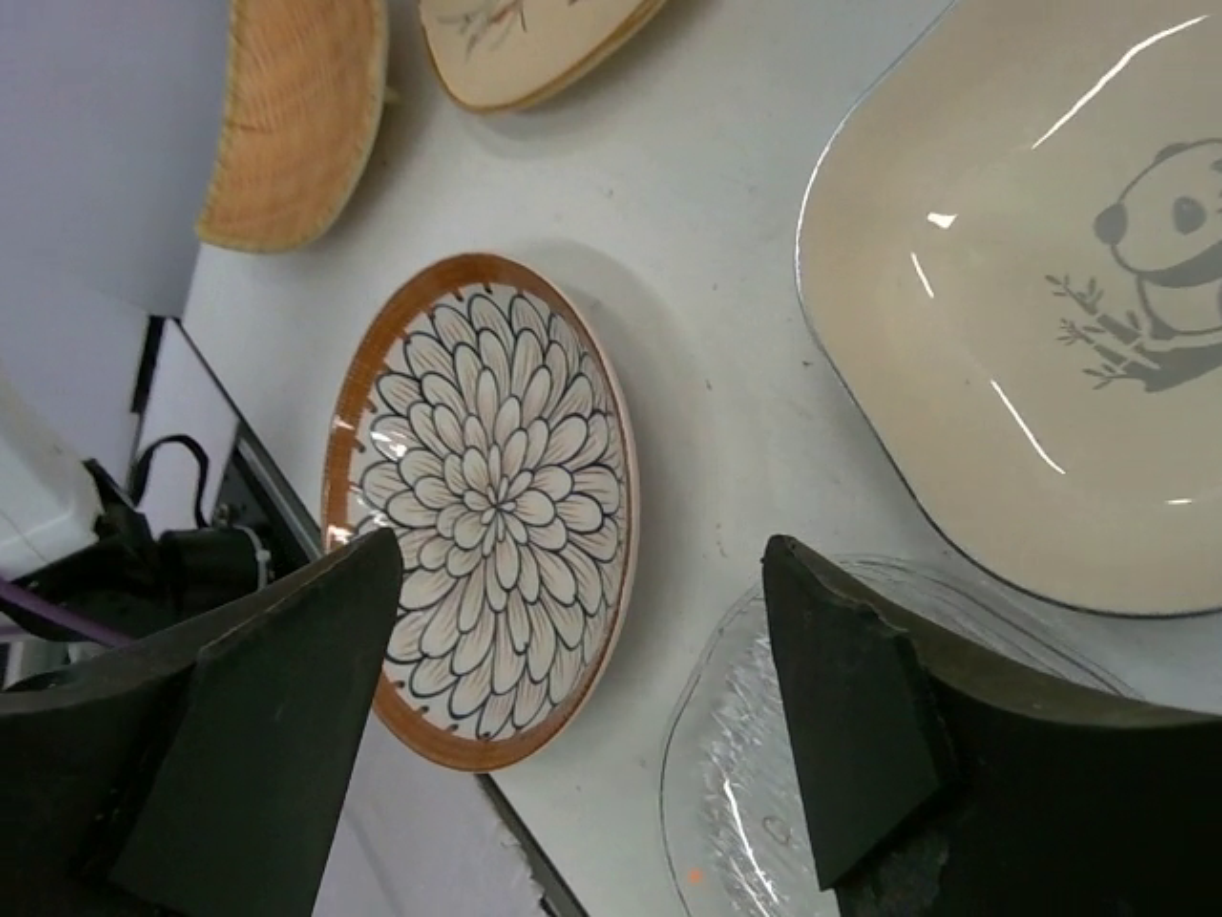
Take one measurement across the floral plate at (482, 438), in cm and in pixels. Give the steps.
True span ≈ 19.8 cm
Edge pixels: (480, 255), (480, 770)
Span in pixels = 770 − 255 = 515 px
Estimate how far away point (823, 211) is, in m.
0.200
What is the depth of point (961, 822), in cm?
6.8
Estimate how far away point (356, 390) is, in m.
0.363
